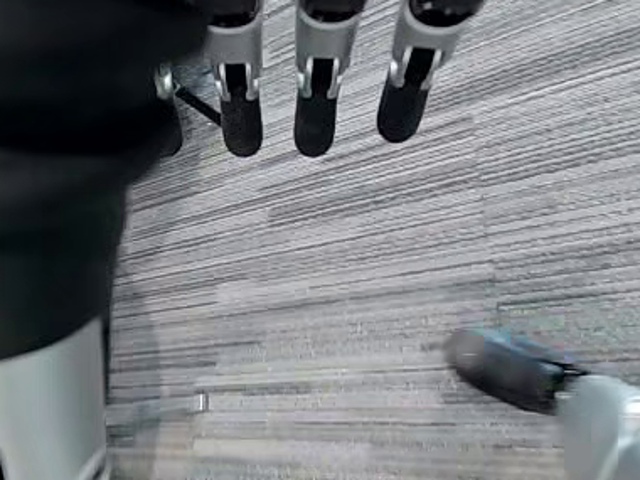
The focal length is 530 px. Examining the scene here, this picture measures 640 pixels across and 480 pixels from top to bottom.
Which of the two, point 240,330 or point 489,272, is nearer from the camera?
point 489,272

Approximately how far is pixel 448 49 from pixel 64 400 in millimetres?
132

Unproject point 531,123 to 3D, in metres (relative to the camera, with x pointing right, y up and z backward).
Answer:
(0.232, 0.130, -0.664)

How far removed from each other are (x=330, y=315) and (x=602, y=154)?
34.4 centimetres

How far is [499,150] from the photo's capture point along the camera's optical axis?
0.67m

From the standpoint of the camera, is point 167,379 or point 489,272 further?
point 167,379

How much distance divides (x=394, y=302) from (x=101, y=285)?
0.63 meters

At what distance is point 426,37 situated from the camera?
13.5cm

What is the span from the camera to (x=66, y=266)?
5.7 centimetres

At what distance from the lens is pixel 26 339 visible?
0.06 meters

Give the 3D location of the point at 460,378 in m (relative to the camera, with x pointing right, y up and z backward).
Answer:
(0.154, -0.156, -0.637)

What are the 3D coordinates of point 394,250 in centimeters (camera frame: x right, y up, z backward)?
(9.1, -1.3, -69.5)

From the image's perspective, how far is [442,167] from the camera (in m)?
0.69

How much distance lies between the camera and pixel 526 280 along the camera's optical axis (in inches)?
24.83

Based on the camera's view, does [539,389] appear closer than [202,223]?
Yes

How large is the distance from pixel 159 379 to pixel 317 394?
27.1 cm

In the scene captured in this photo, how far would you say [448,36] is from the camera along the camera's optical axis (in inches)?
5.39

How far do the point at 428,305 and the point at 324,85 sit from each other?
53.5cm

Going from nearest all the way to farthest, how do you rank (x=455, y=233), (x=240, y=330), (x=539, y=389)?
1. (x=539, y=389)
2. (x=455, y=233)
3. (x=240, y=330)

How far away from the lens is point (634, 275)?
0.59 metres

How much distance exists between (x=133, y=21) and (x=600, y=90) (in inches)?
27.10

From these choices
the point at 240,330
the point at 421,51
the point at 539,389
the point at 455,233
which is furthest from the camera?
the point at 240,330

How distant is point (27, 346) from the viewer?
0.06m
